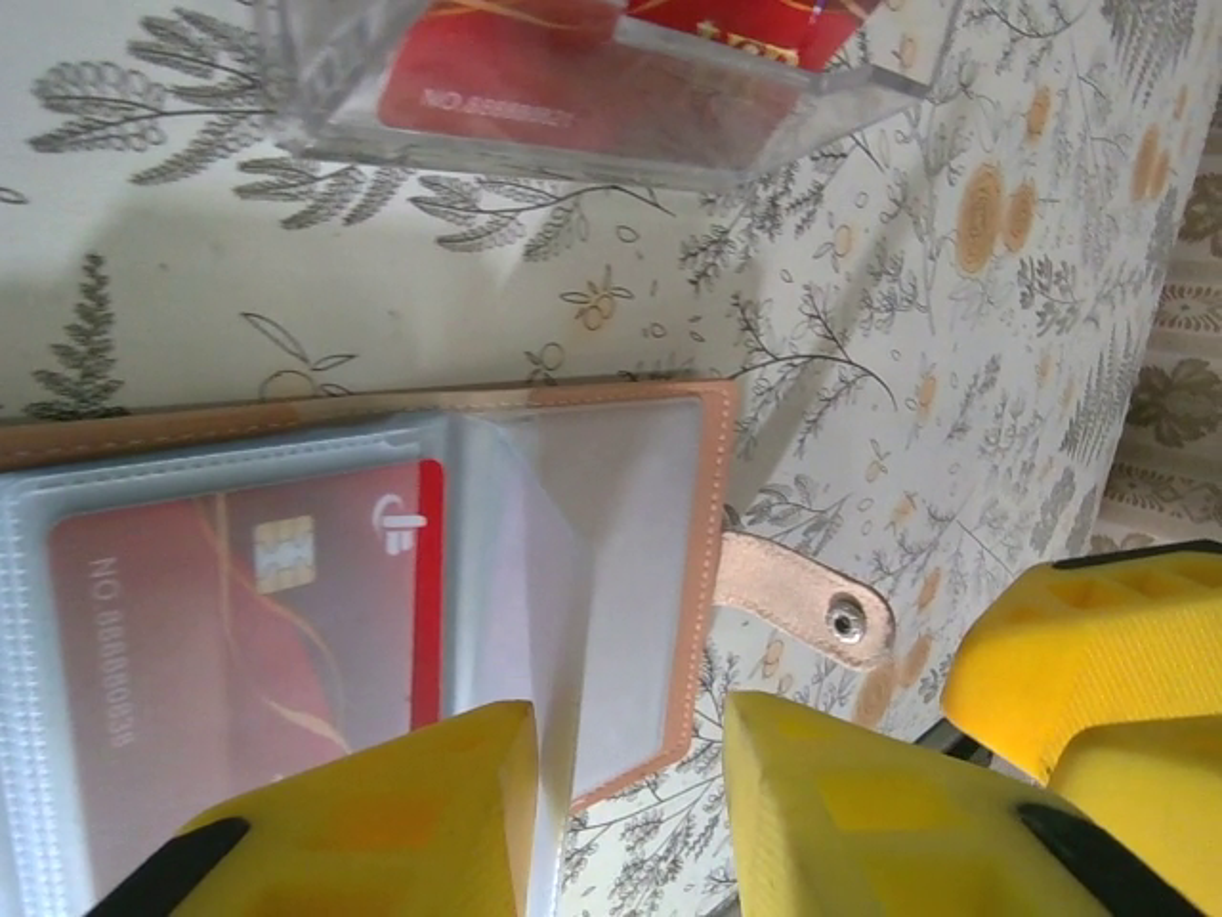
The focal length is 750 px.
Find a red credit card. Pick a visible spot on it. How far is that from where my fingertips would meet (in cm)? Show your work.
Where the fingertips would meet: at (631, 732), depth ≈ 9.4 cm
Red credit card: at (252, 631), depth ≈ 10.6 cm
Ahead = object depth − fingertip depth = 10.6 − 9.4 = 1.2 cm
Right of the fingertips ≈ -5.4 cm
Down from the fingertips ≈ -1.0 cm
Total distance = √(ahead² + right² + down²) = √(1.2² + (-5.4)² + (-1.0)²) = 5.6 cm
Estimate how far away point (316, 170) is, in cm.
10.9
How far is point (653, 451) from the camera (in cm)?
16.3
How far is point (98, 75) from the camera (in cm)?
8.9
